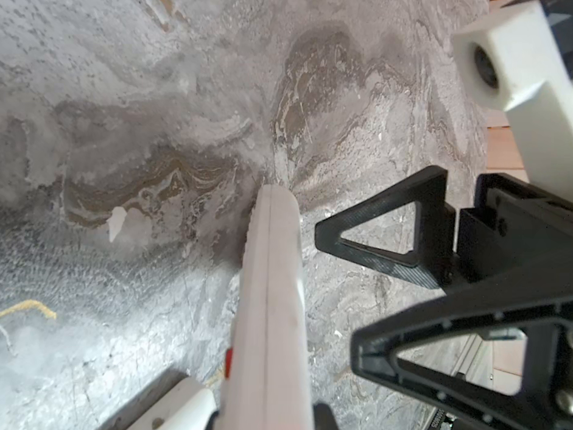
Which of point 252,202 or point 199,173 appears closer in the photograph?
point 199,173

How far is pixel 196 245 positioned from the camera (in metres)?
0.191

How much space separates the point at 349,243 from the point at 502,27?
0.424 ft

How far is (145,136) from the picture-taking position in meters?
0.163

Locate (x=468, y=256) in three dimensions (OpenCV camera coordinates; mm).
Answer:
(96, 21, 226)

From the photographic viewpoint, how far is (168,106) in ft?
0.562

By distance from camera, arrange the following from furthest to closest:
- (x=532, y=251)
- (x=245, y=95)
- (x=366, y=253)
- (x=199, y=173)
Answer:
(x=366, y=253) → (x=245, y=95) → (x=199, y=173) → (x=532, y=251)

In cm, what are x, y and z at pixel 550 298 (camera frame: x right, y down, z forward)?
(7.6, 2.2, 12.4)

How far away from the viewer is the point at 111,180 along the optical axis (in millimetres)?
154

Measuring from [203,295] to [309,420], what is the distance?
0.128 metres

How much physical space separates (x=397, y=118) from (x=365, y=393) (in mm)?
223

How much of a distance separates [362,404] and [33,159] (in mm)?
313

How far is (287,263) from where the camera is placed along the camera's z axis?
5.02 inches

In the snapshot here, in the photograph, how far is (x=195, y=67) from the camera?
0.593 ft

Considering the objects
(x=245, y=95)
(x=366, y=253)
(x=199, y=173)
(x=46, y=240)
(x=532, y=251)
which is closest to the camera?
(x=46, y=240)

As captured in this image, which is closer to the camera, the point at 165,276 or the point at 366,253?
the point at 165,276

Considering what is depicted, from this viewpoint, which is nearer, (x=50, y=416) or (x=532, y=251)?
(x=50, y=416)

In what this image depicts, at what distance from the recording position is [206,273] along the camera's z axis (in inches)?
7.76

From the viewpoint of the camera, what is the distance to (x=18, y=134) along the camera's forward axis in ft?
0.416

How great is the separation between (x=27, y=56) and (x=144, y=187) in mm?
60

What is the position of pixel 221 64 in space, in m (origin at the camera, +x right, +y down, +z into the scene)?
(-0.032, -0.068, 0.193)

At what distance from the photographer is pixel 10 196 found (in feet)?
0.416

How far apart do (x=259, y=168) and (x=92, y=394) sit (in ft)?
0.409
